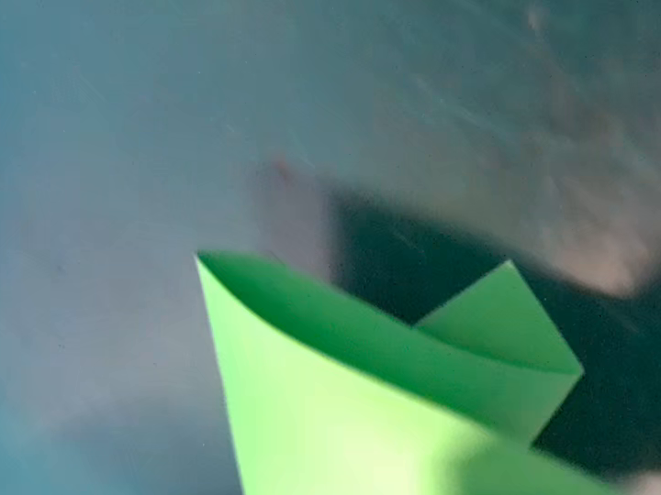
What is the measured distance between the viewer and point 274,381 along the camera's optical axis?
11.9 cm

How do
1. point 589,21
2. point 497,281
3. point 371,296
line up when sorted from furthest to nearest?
1. point 371,296
2. point 497,281
3. point 589,21

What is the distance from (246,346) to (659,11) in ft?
0.286

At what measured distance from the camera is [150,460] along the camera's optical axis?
0.872 feet

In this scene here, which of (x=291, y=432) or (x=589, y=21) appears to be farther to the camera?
(x=291, y=432)

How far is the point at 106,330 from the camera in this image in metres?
0.244

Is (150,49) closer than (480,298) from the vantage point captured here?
No

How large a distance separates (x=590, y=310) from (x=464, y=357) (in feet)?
0.071

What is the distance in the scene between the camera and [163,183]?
0.167 metres

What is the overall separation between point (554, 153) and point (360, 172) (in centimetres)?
3.9

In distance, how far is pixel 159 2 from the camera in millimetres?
139

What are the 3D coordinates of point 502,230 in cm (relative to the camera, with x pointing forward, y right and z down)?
(9.4, 2.8, -0.3)

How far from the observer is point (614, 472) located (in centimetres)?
9.5

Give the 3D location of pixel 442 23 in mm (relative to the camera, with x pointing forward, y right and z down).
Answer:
(89, 17, -31)

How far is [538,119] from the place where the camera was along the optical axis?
8.3 centimetres

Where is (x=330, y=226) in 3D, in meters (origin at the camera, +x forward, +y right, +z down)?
(0.125, 0.001, -0.004)

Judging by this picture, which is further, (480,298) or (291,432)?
(291,432)

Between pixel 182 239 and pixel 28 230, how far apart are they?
0.421ft

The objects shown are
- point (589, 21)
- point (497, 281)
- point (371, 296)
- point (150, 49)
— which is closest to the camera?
point (589, 21)

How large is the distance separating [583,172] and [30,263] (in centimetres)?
26.1

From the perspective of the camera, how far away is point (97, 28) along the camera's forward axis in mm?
163

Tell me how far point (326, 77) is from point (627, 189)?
0.056 meters

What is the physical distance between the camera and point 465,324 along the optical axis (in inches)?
4.10
